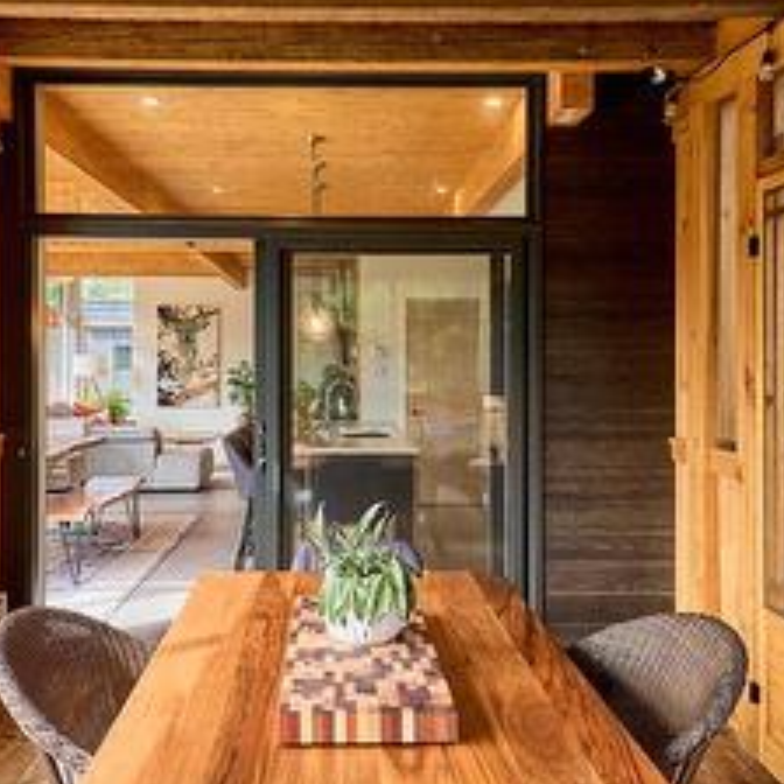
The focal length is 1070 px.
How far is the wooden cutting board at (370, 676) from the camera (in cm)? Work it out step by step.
Endpoints: (277, 687), (451, 688)
Physical size ≈ 29.6 cm
Size in pixels = √((451 - 277)² + (688 - 687)²) = 174 px
Distance = focal length · physical size / size in pixels = 1070 · 29.6 / 174 = 182.0 cm
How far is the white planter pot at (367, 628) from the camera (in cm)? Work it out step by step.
Endpoints: (325, 630), (408, 625)
Physical size ≈ 16.9 cm
Size in pixels = √((408 - 325)² + (630 - 625)²) = 83 px
Distance = focal length · physical size / size in pixels = 1070 · 16.9 / 83 = 217.9 cm
